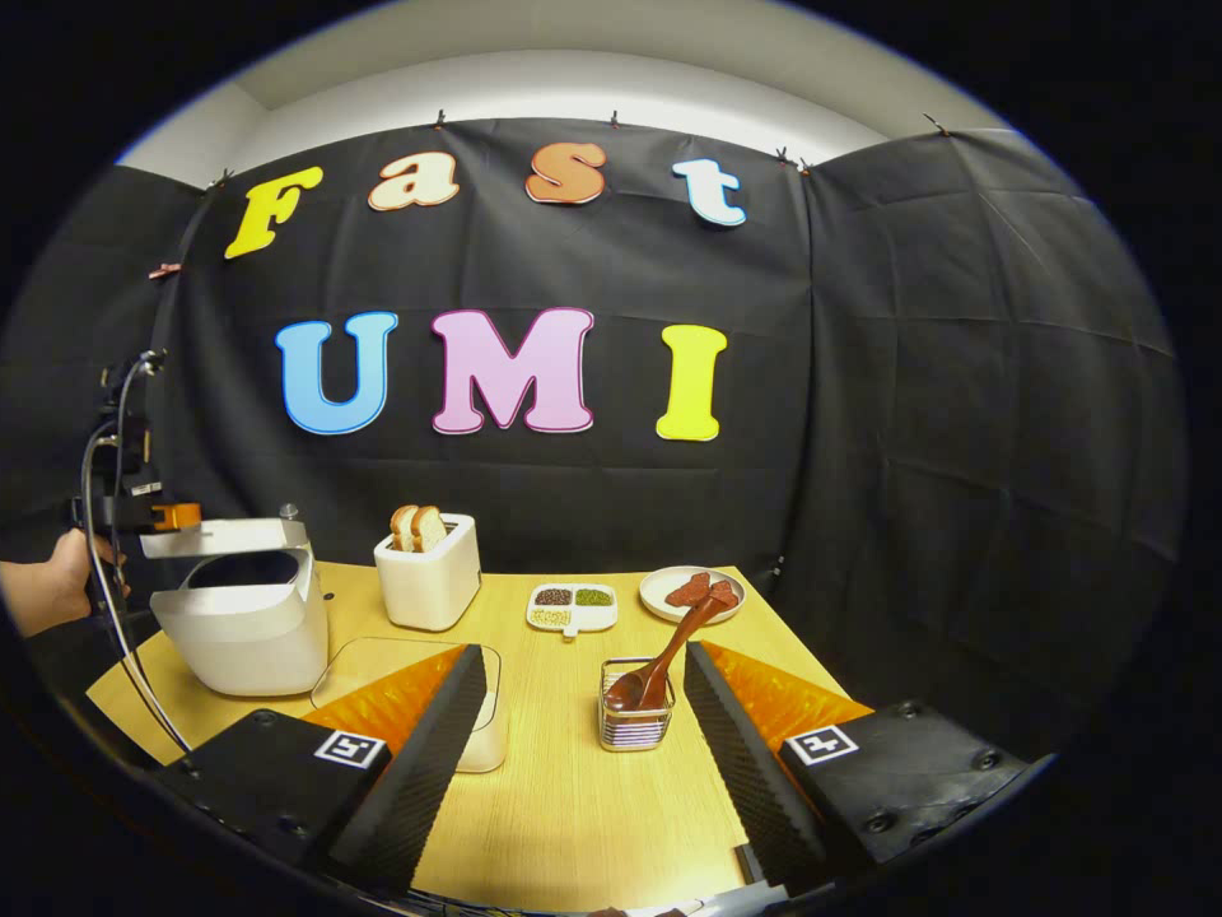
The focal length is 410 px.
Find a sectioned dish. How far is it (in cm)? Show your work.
Pixel: (573, 608)
Edge pixels: (526, 611), (618, 611)
Size in pixels = 618 - 526 = 92 px
Physical size: about 15.8 cm
Distance from the camera = focal length * physical size / size in pixels = 410 * 15.8 / 92 = 70.4 cm
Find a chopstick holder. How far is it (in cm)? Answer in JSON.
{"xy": [637, 716], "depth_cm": 34.0}
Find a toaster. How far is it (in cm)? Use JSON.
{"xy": [429, 573], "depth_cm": 57.1}
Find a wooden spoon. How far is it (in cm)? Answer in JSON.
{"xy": [665, 656], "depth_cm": 38.9}
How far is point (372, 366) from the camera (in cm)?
78.3
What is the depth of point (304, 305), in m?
0.70
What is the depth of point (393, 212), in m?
0.71
